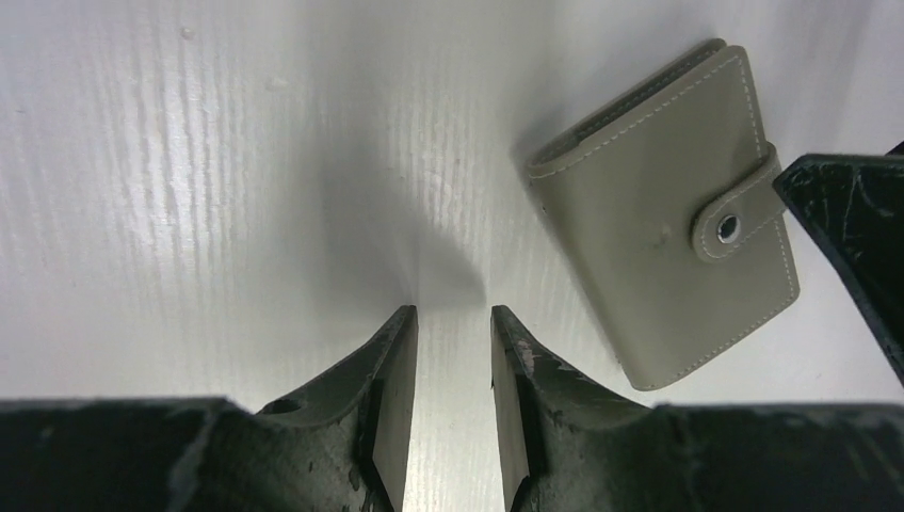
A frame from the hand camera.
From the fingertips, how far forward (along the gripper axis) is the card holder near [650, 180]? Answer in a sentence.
The remaining forward travel before the fingers are even with the card holder near [650, 180] is 0.027 m.

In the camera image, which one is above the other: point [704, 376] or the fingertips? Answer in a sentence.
In the camera image, the fingertips are above point [704, 376].

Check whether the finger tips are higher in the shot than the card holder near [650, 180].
No.

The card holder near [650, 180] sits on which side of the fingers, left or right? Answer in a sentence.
To bring the tool in line with the card holder near [650, 180], nudge it right.

